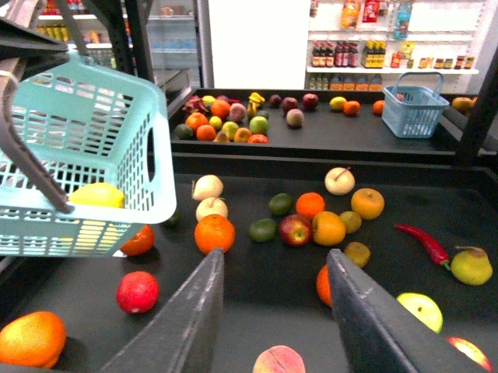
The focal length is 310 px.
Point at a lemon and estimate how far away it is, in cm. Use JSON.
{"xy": [104, 194], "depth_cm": 45.1}
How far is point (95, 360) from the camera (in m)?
0.544
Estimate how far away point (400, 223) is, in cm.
85.9
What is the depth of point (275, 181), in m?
1.042
